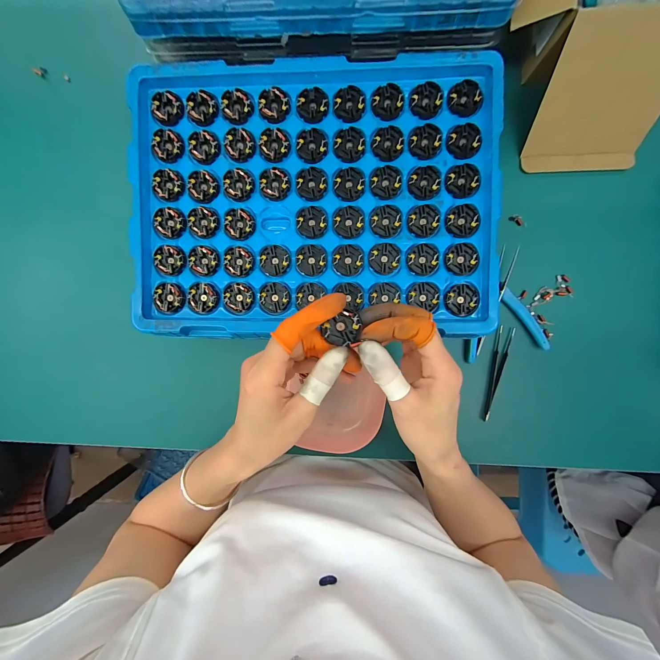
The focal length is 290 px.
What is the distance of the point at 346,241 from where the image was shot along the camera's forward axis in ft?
0.992

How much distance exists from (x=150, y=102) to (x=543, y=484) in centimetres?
94.1

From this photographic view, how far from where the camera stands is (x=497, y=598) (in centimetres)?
19.2

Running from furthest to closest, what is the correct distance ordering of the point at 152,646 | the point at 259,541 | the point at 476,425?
the point at 476,425 → the point at 259,541 → the point at 152,646

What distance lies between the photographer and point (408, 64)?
0.939ft

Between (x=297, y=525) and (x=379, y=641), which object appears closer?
(x=379, y=641)

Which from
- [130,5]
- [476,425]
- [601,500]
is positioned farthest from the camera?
[476,425]

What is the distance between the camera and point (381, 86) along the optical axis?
0.289 m

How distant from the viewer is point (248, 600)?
0.184m

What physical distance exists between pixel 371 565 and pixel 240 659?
9.2cm

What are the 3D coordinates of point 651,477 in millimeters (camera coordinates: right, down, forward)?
(517, 238, 466)

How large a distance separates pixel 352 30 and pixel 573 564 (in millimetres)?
968

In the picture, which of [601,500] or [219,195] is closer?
[219,195]

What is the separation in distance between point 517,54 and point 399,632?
1.820 feet

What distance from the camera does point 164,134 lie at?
0.302m

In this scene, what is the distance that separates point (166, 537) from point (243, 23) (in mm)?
502

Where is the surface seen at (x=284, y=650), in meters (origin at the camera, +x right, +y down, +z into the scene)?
(-0.025, 0.179, 0.161)

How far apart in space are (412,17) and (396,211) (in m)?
0.177

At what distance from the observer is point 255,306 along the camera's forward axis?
305 millimetres

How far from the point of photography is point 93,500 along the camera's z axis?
829 millimetres

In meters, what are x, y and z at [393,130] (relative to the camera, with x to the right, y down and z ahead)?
(0.064, -0.201, 0.292)

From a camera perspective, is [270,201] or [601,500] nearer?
[270,201]

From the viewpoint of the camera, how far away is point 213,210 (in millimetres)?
305
